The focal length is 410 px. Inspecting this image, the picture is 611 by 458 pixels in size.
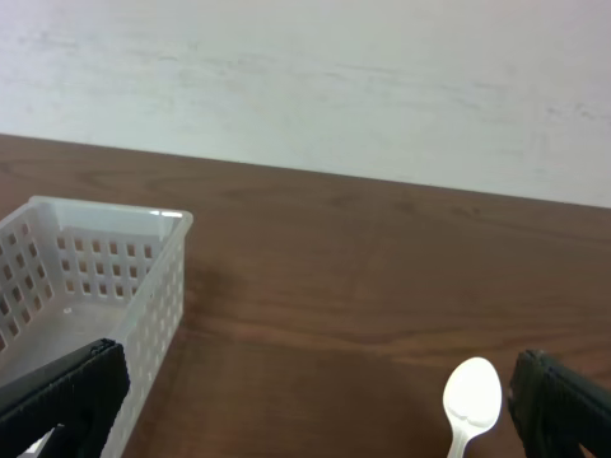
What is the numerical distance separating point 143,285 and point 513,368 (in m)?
0.283

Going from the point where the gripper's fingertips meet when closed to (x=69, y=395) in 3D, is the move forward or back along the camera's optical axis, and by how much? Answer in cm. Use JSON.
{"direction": "back", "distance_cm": 1.8}

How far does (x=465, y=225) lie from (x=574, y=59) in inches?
9.71

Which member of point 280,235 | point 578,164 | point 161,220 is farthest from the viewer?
point 578,164

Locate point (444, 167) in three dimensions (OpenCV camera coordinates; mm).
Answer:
(200, -89, 588)

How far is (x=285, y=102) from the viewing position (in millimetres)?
557

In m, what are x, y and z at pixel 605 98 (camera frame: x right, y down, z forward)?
(0.389, -0.169, 0.520)

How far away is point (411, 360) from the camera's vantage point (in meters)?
0.323

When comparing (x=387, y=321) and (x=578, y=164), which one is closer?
(x=387, y=321)

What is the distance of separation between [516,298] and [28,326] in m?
0.425

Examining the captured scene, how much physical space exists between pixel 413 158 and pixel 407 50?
14.6cm

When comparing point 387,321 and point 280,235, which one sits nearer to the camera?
point 387,321

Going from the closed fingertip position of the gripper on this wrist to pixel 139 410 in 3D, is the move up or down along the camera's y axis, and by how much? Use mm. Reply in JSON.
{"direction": "down", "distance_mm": 81}

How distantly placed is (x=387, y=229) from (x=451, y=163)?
17.0 centimetres

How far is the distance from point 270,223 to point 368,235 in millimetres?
114

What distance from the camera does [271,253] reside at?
0.430m

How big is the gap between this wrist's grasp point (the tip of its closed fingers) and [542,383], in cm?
4.8

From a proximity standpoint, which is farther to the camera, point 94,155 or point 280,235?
point 94,155

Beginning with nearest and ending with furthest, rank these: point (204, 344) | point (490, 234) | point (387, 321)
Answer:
point (204, 344) < point (387, 321) < point (490, 234)

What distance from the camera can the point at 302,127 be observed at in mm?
573

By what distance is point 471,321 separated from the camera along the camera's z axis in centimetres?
36.8

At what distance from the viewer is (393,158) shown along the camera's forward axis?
588 millimetres

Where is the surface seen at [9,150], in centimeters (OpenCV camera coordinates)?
(-41.7, -11.0, 58.7)

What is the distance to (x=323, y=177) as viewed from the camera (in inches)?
23.85

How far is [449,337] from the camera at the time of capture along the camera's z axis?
347 millimetres

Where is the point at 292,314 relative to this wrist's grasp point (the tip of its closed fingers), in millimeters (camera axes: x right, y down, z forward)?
(-13, 39, 261)

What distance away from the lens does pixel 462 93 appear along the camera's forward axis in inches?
20.97
